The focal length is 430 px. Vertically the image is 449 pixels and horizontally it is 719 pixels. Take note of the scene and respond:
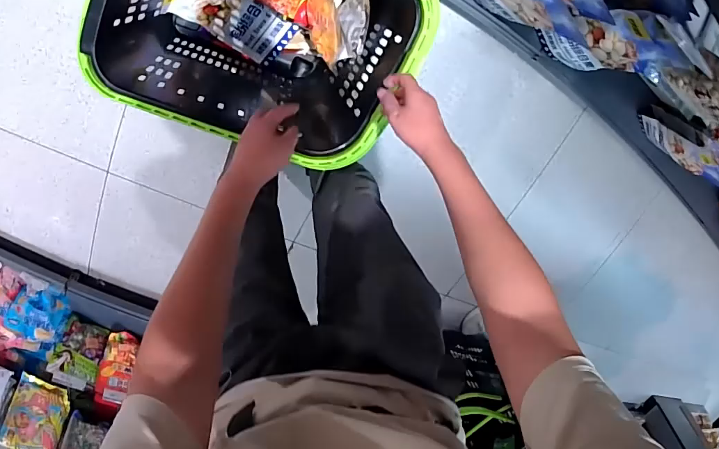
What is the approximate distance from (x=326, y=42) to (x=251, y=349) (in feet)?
1.918

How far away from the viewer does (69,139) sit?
968 mm

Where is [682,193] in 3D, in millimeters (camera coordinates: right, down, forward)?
(1219, -127, 1275)

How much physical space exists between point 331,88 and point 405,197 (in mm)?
480

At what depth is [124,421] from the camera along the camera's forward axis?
0.239 meters

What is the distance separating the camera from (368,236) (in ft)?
2.034

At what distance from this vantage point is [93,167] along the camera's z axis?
1.032m

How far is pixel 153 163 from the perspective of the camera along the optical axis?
1.072 meters

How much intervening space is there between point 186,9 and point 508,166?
3.295 feet

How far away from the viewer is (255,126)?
496 millimetres

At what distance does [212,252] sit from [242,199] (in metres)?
0.073

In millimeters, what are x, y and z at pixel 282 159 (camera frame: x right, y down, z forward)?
(-89, -74, 484)

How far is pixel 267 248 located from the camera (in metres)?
0.637

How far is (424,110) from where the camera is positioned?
0.494 metres

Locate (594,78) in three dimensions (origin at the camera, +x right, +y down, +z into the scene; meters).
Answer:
(0.645, -0.403, 0.998)

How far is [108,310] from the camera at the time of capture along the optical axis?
122.8 cm

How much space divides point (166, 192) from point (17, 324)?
61.0cm

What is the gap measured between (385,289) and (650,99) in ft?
3.488
